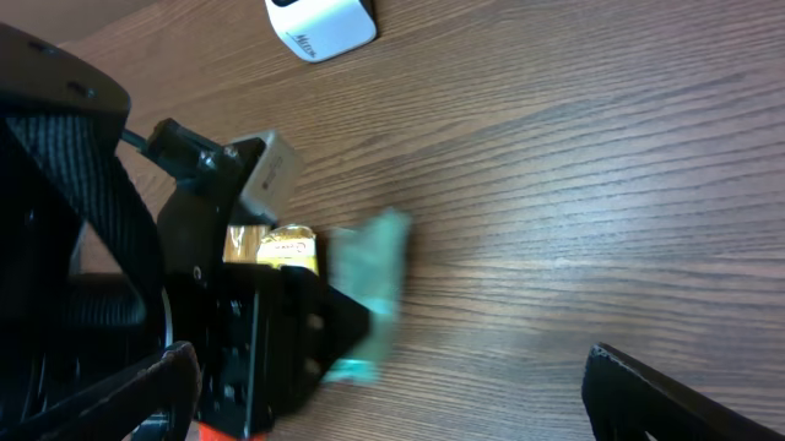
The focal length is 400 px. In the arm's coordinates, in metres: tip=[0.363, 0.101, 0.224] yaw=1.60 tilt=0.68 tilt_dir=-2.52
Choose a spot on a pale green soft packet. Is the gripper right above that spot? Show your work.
Pale green soft packet: pixel (366, 251)
Going straight down, the gripper lands at: (515, 298)
Offset right in the picture ≈ -0.130 m
Offset up in the picture ≈ 0.038 m
Picture right, in the arm's axes = (cos(yaw), sin(yaw)) = (cos(1.60), sin(1.60)) = (-0.029, 1.000)
Picture up, in the arm's axes = (-sin(yaw), cos(yaw)) = (-1.000, -0.029)
Move = offset right × picture right + offset up × picture up = -0.130 × (-0.029, 1.000) + 0.038 × (-1.000, -0.029) = (-0.034, -0.131) m
New position = tip + move = (0.363, 0.101) + (-0.034, -0.131) = (0.329, -0.030) m
Length of the move = √((-0.034)² + (-0.131)²) = 0.135 m
Lined up (within 0.02 m)? 0.135 ≥ 0.02, so no
